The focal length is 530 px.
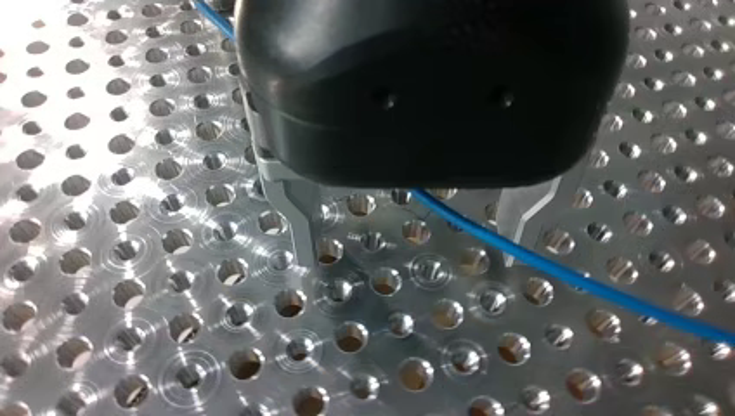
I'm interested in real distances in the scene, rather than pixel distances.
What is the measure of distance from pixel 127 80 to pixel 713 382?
21.3 centimetres

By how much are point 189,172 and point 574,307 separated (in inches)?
5.01

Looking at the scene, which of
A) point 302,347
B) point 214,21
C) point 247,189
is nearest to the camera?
point 302,347

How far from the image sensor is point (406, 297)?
15.3 centimetres

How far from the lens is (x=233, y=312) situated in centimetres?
14.9

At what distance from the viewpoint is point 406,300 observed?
0.153m

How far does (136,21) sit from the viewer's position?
21.2cm

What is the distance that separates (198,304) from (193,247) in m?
0.019

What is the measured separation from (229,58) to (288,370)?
12.5 centimetres

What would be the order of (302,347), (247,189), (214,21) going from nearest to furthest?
(302,347)
(247,189)
(214,21)

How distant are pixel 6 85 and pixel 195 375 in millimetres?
134

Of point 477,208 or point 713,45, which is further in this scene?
point 713,45

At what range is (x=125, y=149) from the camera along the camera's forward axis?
17.7cm

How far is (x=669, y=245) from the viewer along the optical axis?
0.551 ft

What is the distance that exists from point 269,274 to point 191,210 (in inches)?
1.35

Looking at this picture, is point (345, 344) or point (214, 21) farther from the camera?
point (214, 21)

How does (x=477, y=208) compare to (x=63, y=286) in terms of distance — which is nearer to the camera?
(x=63, y=286)

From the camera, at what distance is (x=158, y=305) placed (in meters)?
0.148

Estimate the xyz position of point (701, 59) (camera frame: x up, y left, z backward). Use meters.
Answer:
(0.068, -0.136, -0.219)

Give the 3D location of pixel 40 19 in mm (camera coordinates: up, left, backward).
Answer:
(82, 133, -210)

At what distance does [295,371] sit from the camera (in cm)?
14.0

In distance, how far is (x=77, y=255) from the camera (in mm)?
156

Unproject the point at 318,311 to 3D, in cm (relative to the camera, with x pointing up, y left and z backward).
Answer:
(-2.5, 1.6, -15.0)
